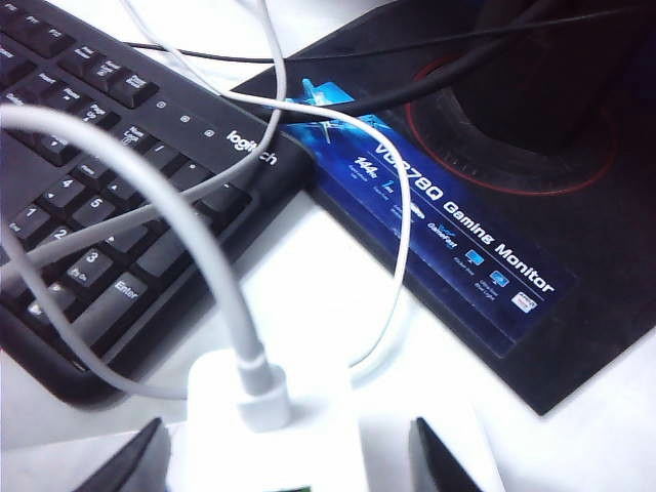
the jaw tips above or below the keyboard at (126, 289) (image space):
below
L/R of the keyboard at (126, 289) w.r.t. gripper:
left
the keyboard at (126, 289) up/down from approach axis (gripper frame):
down by 1 in
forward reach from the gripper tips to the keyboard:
3 in
